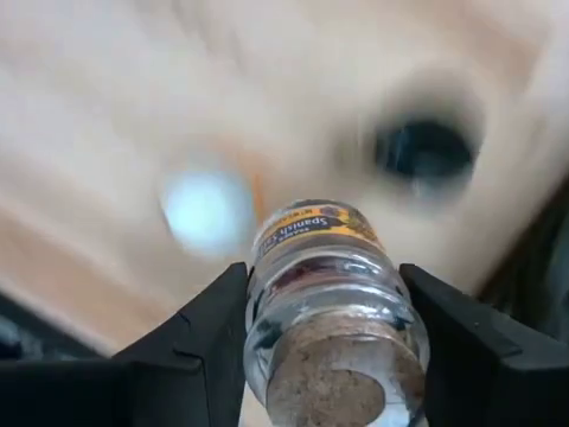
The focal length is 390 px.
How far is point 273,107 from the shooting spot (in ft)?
0.81

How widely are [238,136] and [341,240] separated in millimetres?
170

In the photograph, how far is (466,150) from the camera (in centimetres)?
25.7

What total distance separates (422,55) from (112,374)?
0.860ft

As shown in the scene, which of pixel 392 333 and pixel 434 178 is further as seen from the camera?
pixel 434 178

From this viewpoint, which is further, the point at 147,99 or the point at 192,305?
the point at 147,99

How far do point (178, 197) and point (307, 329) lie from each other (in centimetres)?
18.3

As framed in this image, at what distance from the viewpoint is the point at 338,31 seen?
24.0 centimetres

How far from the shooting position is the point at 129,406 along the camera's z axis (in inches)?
1.46

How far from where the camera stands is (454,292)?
3.39 inches

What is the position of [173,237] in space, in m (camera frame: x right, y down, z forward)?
(-0.074, 0.016, 0.258)

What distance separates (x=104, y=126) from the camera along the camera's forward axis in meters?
0.24

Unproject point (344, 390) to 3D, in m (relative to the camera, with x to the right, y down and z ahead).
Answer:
(0.012, 0.034, 0.073)

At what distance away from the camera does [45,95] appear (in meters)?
0.24

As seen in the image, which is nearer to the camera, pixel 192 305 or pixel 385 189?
pixel 192 305

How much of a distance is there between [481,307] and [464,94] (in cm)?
21.4

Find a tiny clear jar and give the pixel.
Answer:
(330,298)

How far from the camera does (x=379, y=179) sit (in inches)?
10.18
